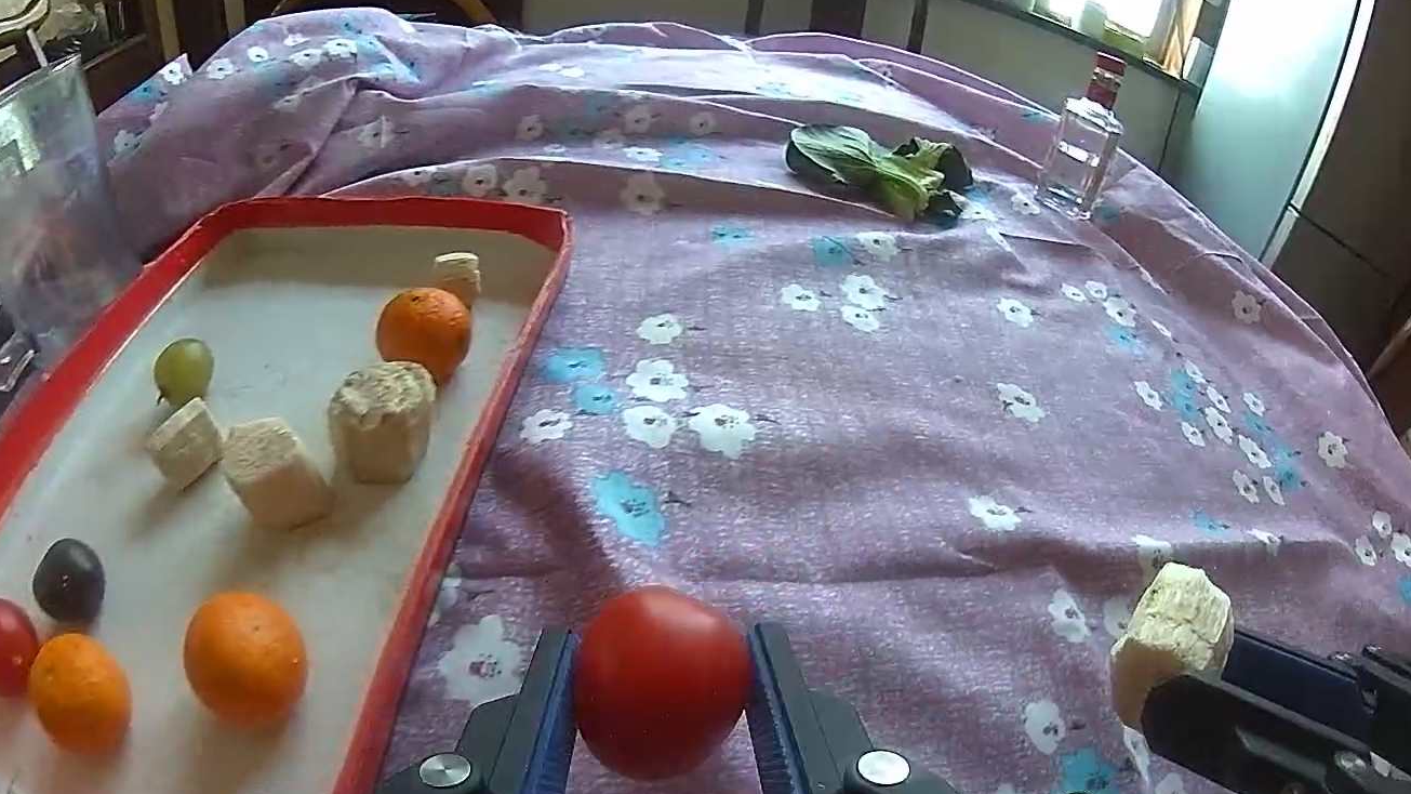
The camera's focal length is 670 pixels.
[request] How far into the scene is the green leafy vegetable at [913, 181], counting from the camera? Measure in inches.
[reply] around 14 in
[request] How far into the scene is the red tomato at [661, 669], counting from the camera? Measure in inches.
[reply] around 4 in
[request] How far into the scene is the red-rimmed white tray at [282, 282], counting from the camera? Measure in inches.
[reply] around 11 in
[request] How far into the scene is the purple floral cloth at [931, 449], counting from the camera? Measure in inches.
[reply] around 9 in
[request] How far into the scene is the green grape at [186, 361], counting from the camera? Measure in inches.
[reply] around 8 in
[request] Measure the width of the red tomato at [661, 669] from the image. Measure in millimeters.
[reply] around 30 mm
